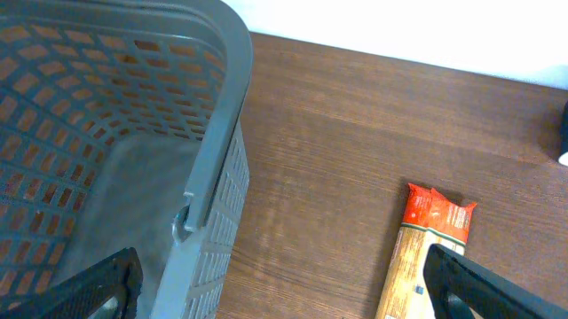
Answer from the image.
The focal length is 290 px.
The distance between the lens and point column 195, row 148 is 46.6 cm.
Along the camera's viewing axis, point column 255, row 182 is 46.4 cm out.
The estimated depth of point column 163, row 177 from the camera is 45.3 cm.
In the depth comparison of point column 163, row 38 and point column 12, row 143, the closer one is point column 163, row 38.
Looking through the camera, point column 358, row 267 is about 40.9 cm away.
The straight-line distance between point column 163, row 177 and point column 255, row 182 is 14.4 cm.
